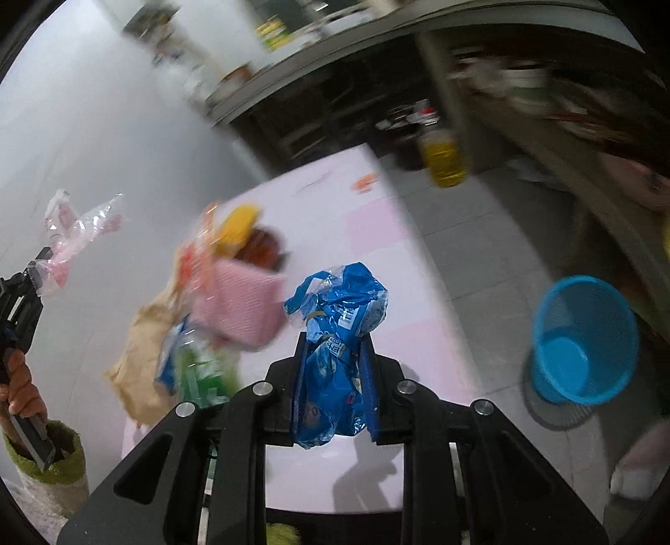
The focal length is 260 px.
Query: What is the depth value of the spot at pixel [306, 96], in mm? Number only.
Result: 1188
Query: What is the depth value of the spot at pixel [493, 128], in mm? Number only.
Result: 766
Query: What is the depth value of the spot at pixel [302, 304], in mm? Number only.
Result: 120
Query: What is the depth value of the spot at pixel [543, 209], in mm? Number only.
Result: 671
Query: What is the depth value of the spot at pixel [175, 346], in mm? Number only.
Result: 242
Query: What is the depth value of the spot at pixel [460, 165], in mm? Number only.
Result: 946
